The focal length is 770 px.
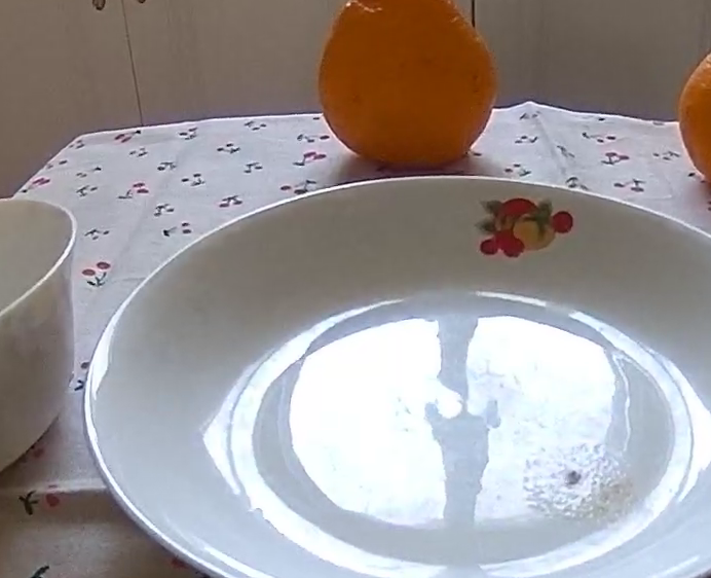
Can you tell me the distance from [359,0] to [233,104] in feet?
2.398

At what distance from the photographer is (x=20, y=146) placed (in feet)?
3.513

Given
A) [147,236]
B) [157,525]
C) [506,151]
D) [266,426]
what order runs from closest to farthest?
[157,525] → [266,426] → [147,236] → [506,151]

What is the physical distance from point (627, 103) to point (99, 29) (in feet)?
2.376

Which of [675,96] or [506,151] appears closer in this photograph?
[506,151]

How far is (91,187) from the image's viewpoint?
14.85 inches

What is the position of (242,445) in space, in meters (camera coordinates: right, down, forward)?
(-0.029, 0.040, 0.194)

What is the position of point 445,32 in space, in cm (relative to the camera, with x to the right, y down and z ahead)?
(3.6, -11.3, 32.2)

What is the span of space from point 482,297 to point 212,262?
0.286ft

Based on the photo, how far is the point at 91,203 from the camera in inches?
14.11

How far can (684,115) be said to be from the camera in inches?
12.78

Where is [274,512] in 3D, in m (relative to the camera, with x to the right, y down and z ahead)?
(-0.019, 0.051, 0.171)

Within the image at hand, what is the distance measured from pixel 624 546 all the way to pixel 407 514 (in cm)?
5.1

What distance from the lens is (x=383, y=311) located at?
0.246 m

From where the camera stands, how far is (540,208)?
0.832 ft

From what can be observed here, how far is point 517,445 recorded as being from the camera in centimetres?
18.9

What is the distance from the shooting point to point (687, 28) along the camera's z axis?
917 millimetres

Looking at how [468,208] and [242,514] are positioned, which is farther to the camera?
[468,208]

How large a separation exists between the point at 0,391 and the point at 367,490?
9.5cm

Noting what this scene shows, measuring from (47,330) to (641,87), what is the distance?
950 millimetres

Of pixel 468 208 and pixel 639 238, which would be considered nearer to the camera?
pixel 639 238

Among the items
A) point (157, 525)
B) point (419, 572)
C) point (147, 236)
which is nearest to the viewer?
point (157, 525)

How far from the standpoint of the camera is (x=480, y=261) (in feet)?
0.835
